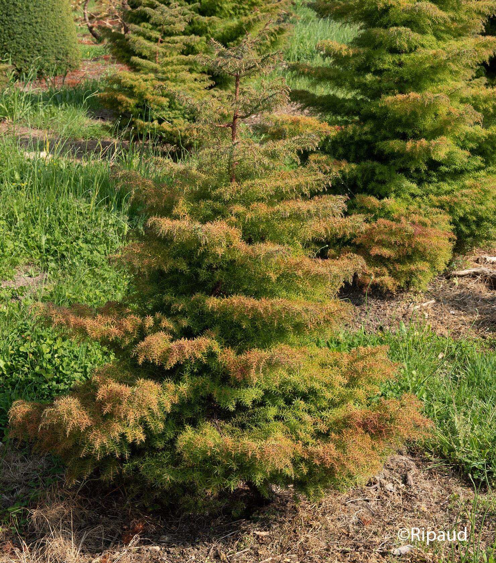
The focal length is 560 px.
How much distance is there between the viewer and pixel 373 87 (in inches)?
196

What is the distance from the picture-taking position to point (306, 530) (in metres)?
2.75

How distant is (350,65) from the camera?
5.04m

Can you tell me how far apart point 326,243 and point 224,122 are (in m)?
2.29

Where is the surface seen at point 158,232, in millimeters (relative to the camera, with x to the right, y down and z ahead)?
(-371, -202, 2338)

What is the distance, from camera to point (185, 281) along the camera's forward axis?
2.71 m

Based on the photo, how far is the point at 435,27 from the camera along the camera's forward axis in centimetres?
498

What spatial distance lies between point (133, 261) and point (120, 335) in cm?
35

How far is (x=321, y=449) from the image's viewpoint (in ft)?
7.88

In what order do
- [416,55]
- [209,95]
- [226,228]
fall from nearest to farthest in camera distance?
[226,228]
[416,55]
[209,95]

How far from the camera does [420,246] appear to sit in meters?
4.52

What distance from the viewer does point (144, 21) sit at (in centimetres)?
716

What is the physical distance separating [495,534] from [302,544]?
3.00 ft

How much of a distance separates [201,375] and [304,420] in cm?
52

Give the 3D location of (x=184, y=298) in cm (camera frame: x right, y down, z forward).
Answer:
(-30, 8, 261)

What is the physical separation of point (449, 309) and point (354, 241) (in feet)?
3.22

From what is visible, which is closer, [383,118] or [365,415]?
[365,415]

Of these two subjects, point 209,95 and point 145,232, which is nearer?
point 145,232

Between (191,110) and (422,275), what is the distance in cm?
280

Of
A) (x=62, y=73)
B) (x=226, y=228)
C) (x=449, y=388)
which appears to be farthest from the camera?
(x=62, y=73)

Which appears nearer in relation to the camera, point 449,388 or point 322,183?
point 322,183

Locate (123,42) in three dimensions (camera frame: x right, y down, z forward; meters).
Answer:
(-1.57, -3.02, 7.11)

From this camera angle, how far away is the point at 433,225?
4734mm
